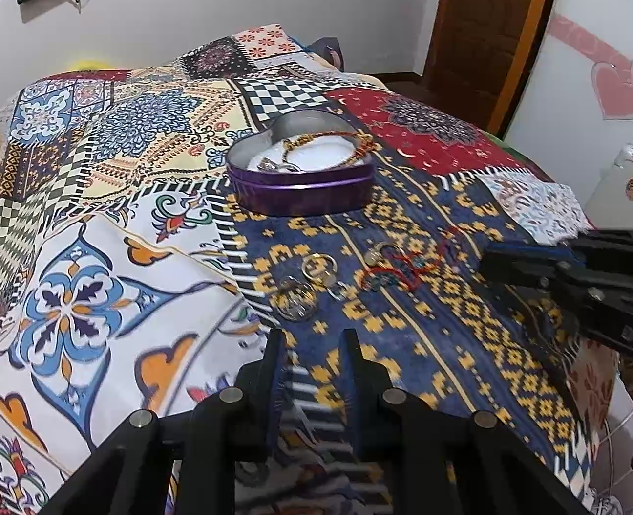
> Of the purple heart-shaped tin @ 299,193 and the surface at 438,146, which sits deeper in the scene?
the surface at 438,146
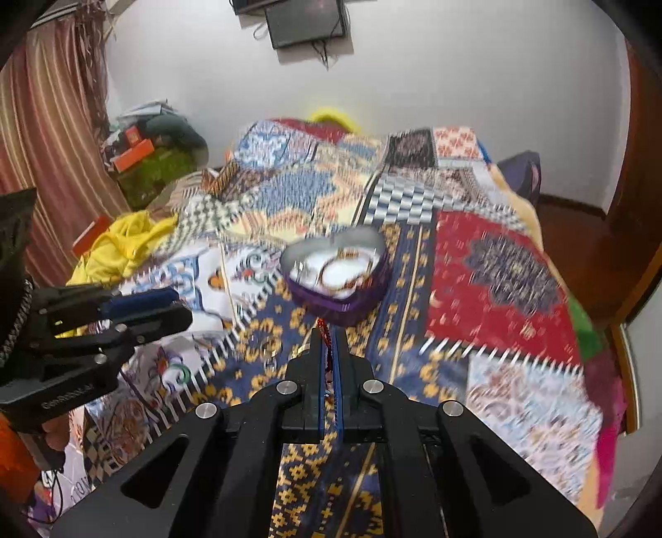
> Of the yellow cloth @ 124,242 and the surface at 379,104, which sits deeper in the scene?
the surface at 379,104
